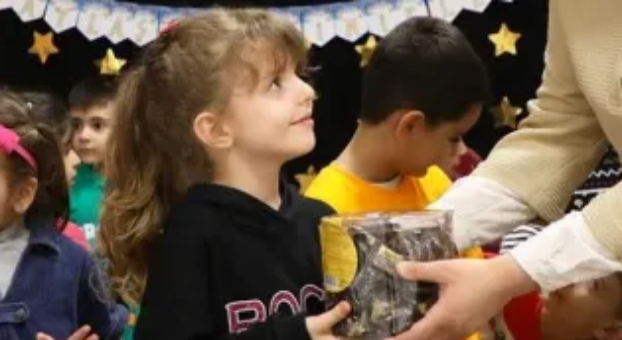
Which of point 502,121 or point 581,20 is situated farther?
point 502,121

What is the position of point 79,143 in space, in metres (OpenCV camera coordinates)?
(-0.82, -0.10, 4.01)

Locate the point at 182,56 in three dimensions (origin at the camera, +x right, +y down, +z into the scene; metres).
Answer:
(-0.21, -0.19, 1.84)

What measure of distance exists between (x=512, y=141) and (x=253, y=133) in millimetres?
397

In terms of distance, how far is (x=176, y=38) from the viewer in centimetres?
188

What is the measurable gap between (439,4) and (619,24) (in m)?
3.12

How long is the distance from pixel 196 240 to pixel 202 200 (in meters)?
0.07

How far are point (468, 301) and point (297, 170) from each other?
3265mm

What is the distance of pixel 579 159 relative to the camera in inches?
65.2

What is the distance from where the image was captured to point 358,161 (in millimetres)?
2350

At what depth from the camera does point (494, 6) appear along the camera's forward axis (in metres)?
4.57

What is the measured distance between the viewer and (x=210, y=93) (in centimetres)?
178

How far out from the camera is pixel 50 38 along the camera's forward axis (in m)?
4.45

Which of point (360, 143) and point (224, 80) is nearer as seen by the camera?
point (224, 80)

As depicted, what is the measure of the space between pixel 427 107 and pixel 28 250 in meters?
0.84

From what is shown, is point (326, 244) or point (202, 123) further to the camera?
point (202, 123)

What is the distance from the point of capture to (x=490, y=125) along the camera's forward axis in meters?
4.65

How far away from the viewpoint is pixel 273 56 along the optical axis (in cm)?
180

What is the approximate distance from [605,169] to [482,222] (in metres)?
0.95

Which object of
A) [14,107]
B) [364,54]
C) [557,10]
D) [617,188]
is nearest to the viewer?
[617,188]

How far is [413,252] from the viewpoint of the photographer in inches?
53.2

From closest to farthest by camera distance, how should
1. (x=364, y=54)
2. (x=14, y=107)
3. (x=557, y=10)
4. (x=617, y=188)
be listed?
(x=617, y=188), (x=557, y=10), (x=14, y=107), (x=364, y=54)

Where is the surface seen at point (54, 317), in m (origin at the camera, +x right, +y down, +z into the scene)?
(-0.48, 0.27, 2.11)
